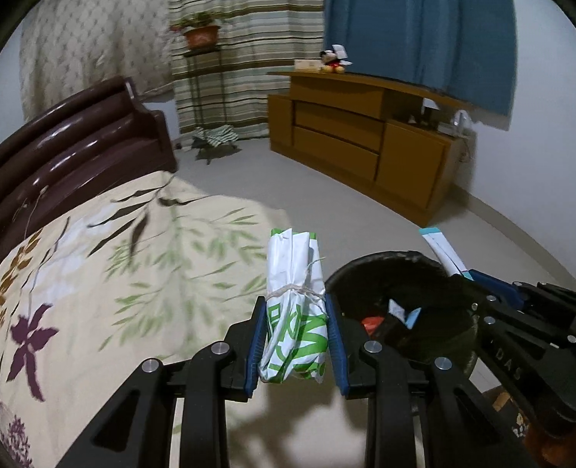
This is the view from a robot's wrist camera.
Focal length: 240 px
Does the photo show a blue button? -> no
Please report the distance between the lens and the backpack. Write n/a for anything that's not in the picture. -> n/a
